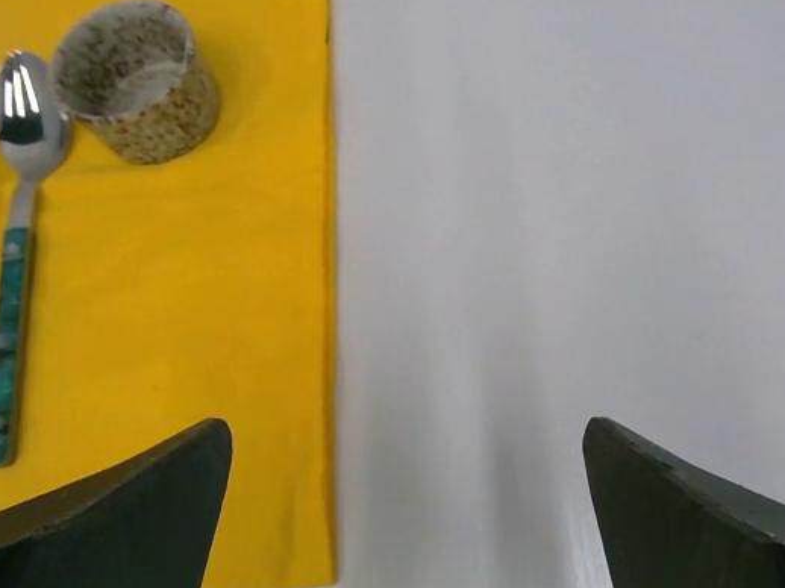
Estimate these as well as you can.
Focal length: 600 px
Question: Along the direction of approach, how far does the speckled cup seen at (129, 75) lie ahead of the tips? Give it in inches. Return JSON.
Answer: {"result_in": 9.1}

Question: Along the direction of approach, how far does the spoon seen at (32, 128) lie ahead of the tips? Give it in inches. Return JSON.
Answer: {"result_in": 7.8}

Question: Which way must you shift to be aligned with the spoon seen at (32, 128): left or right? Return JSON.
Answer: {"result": "left"}

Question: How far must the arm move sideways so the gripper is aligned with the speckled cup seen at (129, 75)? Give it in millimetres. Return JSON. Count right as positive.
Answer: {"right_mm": -149}

